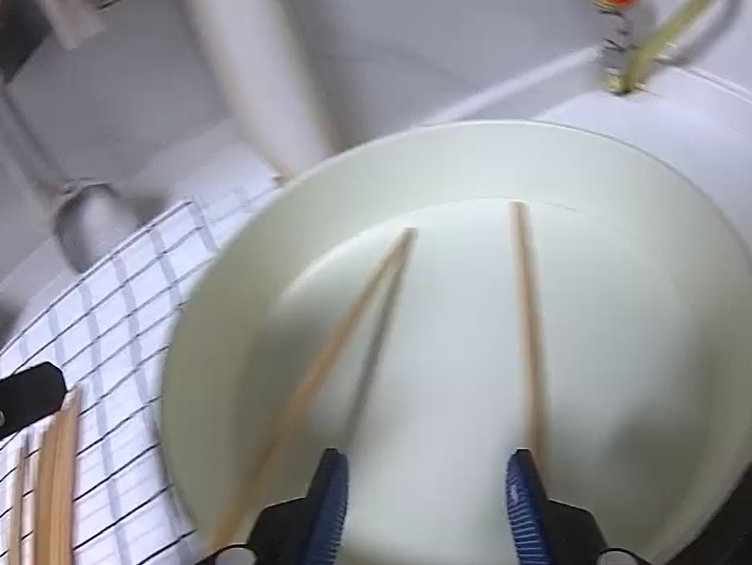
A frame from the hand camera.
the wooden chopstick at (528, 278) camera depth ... 28.4 cm.
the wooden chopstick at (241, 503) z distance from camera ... 23.3 cm.
